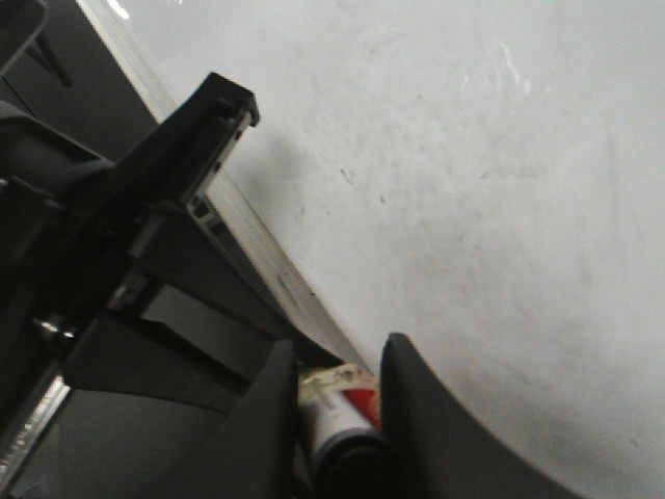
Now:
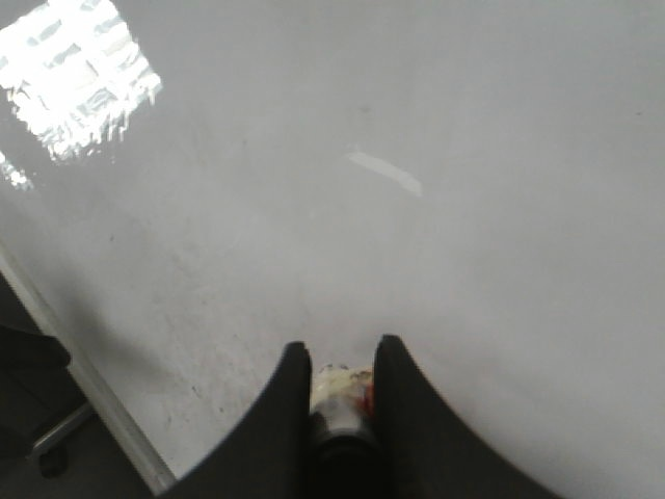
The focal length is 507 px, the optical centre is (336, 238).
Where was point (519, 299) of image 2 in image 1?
out of view
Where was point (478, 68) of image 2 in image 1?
out of view
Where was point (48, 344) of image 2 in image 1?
moved
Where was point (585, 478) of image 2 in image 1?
out of view
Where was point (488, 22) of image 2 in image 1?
out of view
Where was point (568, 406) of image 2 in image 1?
out of view
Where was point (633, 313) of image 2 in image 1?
out of view
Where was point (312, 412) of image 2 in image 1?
on the gripper
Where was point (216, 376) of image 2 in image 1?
[380, 155]
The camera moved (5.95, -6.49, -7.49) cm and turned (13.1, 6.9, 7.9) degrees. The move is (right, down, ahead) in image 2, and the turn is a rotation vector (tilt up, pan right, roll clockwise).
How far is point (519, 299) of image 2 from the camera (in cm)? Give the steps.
In image 1: out of view, so can't triangulate
Depth by eye: about 19.1 cm
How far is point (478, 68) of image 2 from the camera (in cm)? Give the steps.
In image 1: out of view, so can't triangulate
Depth by eye: about 20.1 cm
